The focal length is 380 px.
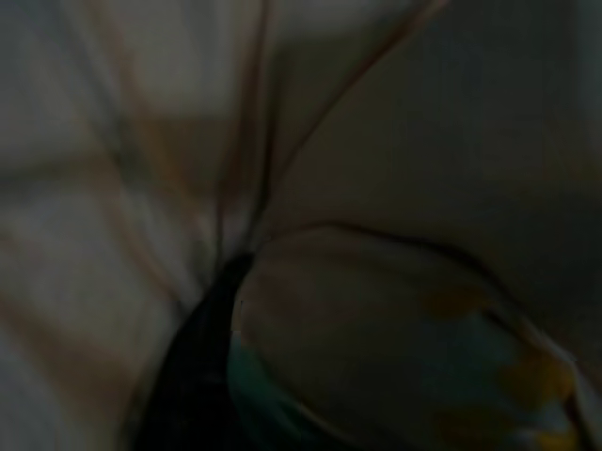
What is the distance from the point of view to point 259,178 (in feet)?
0.31

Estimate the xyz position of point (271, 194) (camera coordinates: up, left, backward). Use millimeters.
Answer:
(7, 8, -91)

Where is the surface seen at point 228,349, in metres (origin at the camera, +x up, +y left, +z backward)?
(-0.023, 0.014, -0.071)

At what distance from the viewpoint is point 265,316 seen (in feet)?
0.22

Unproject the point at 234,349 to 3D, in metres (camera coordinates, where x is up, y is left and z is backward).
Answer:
(-0.022, 0.012, -0.067)

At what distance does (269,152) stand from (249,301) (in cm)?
3.6

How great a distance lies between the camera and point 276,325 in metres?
0.07

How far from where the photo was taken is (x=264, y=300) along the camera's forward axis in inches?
2.77

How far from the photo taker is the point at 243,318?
0.07 m

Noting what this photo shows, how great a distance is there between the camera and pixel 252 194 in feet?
0.31

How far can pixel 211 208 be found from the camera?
98 millimetres

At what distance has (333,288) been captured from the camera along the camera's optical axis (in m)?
0.07

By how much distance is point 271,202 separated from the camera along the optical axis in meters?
0.09
